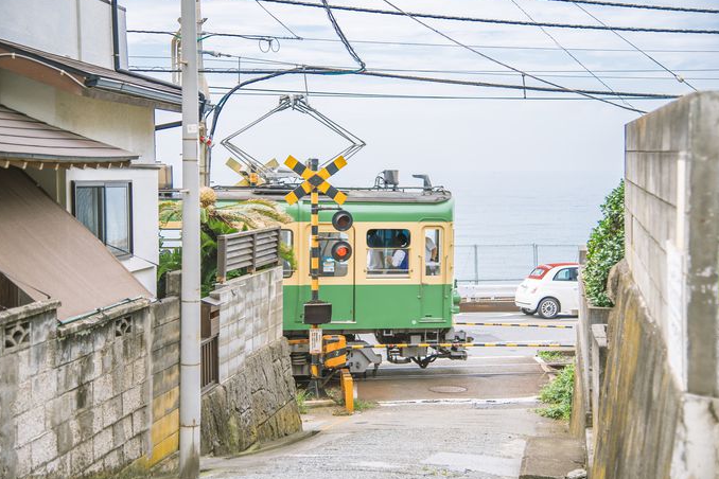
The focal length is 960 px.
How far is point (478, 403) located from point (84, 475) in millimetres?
10557

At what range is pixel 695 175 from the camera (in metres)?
4.32

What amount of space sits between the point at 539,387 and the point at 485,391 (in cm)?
111

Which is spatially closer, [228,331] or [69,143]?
[69,143]

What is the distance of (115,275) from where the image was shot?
375 inches

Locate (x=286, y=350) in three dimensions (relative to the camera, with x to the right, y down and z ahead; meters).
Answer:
(-1.20, 1.83, 15.88)

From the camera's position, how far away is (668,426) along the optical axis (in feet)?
14.9

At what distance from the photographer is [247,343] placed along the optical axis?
13.8 meters

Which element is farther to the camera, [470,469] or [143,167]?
[143,167]

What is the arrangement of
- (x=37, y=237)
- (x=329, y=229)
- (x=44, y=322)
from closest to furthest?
(x=44, y=322)
(x=37, y=237)
(x=329, y=229)

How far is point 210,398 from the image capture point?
11.9m

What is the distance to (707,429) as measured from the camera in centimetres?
425

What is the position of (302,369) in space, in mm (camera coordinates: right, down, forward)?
(-1121, 2566, 19047)

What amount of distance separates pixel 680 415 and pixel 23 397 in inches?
189

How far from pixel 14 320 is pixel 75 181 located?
13.1ft

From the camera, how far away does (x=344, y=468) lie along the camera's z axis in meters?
9.75

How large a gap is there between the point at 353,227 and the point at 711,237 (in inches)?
591

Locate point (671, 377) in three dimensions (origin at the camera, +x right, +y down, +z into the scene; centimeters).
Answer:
(150, 67, 464)

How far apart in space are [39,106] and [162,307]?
2.56m

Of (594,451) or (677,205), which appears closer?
(677,205)

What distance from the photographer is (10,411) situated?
6879 millimetres

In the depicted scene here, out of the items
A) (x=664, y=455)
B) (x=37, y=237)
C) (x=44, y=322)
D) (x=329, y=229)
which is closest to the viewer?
(x=664, y=455)

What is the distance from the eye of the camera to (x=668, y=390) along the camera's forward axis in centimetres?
465
